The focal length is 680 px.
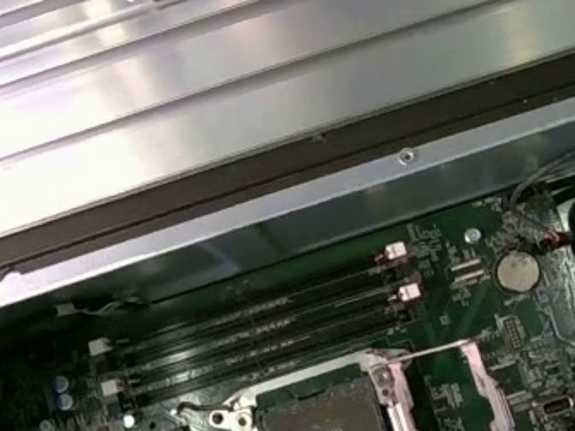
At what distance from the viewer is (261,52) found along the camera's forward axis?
1.263ft

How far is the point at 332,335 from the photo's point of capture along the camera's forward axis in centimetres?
32.7

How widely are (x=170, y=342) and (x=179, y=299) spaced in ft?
0.070

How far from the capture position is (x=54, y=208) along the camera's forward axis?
1.253ft

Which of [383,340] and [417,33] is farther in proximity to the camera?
[417,33]

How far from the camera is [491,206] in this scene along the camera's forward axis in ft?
1.089

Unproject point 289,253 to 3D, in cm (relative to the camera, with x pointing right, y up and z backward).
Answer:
(0.1, -1.8, -32.2)

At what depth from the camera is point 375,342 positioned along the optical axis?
1.066 feet

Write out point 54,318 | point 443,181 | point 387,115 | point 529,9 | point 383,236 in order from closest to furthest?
point 387,115, point 443,181, point 54,318, point 383,236, point 529,9

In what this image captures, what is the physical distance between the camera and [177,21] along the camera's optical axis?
15.50 inches

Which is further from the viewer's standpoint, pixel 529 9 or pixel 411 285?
pixel 529 9

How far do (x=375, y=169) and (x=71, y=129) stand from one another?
24.7 cm

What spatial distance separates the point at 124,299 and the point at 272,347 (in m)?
0.074

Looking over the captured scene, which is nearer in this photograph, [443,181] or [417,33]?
[443,181]

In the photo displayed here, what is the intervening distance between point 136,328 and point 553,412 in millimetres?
206

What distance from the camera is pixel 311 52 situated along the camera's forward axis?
0.382 m

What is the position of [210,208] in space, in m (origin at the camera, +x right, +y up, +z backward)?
(-0.021, 0.002, -0.193)

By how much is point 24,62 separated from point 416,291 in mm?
254

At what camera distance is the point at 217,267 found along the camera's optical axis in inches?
12.51

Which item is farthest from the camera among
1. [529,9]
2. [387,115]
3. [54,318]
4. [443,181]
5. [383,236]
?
[529,9]

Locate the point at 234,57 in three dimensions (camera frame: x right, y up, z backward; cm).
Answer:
(-2.9, 8.6, -38.6)

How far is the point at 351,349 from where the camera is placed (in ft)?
1.066

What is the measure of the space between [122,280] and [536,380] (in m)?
0.198
